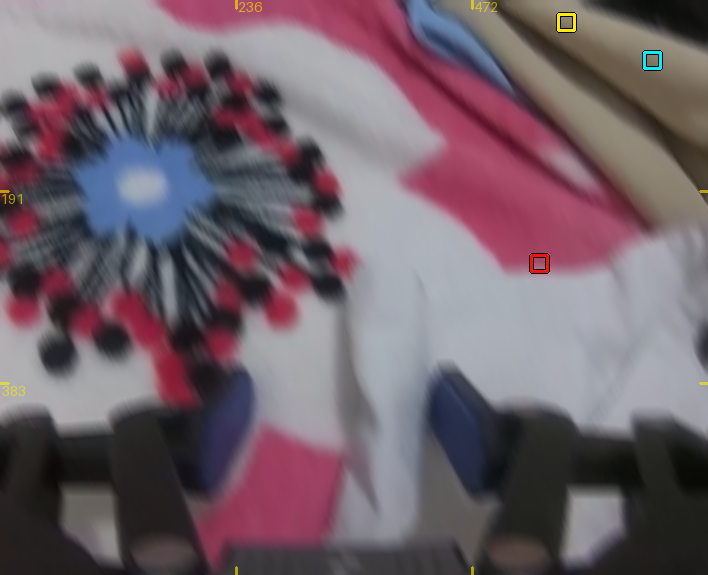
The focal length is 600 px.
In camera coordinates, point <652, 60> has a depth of 19 cm.
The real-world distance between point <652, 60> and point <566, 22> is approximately 4 cm.
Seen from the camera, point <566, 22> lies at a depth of 21 cm.
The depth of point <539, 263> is 20 cm.
